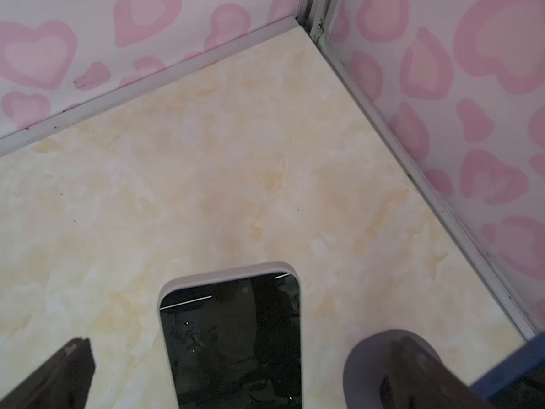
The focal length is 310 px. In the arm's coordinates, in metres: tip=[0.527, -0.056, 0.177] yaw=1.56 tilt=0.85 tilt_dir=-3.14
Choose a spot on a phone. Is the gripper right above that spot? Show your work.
Phone: pixel (229, 320)
Spot straight below the gripper: (235, 339)
Gap right in the picture ≈ -0.003 m
Gap up in the picture ≈ 0.008 m
Picture right, in the arm's axes = (cos(yaw), sin(yaw)) = (cos(1.56), sin(1.56)) = (0.011, 1.000)
Picture up, in the arm's axes = (-sin(yaw), cos(yaw)) = (-1.000, 0.011)
Move = gap right × picture right + gap up × picture up = -0.003 × (0.011, 1.000) + 0.008 × (-1.000, 0.011) = (-0.008, -0.003) m
Target = tip + move = (0.527, -0.056) + (-0.008, -0.003) = (0.519, -0.059) m
Distance to move = √((-0.008)² + (-0.003)²) = 0.009 m
Lined up (within 0.02 m)? 0.009 < 0.02, so yes
